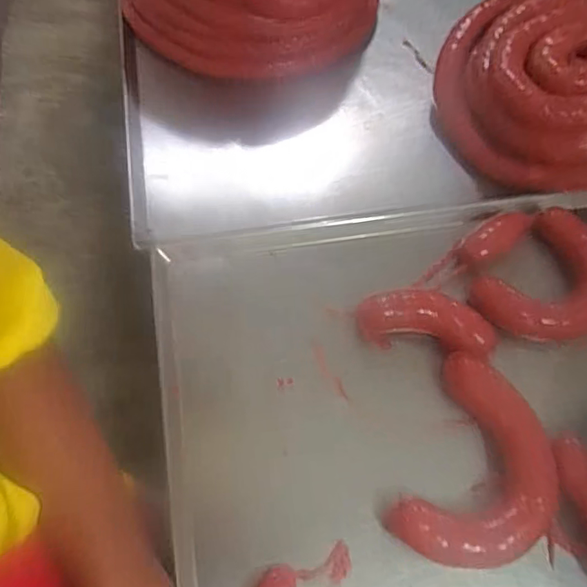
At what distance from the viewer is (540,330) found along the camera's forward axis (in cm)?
48.2

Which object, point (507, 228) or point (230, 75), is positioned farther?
point (230, 75)

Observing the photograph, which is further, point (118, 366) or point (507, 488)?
point (118, 366)

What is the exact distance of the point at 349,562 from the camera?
1.317 ft

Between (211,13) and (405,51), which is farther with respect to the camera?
(405,51)

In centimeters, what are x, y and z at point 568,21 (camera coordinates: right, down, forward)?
(31.7, -31.3, 55.6)

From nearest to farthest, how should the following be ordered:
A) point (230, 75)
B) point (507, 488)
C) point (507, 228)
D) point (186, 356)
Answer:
point (507, 488)
point (186, 356)
point (507, 228)
point (230, 75)

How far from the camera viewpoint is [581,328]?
1.583 feet

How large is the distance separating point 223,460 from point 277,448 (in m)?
0.051

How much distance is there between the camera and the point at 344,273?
0.519m

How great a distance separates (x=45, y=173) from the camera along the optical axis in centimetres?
146.7

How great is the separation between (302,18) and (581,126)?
0.343 meters

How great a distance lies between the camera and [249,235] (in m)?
0.527

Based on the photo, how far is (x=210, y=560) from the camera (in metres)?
0.401

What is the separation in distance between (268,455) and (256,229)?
237 millimetres

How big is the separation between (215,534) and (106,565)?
0.133 m

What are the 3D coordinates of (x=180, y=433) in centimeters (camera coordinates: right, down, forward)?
(-10.5, 13.0, 44.9)

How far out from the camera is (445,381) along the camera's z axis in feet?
1.507

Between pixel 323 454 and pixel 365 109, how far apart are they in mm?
442

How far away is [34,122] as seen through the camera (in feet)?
5.534

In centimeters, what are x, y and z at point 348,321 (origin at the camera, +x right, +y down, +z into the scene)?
(5.5, 2.8, 48.5)

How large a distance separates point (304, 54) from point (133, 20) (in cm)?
23.9

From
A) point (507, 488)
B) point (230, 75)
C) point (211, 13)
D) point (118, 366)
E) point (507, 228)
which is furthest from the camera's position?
point (118, 366)
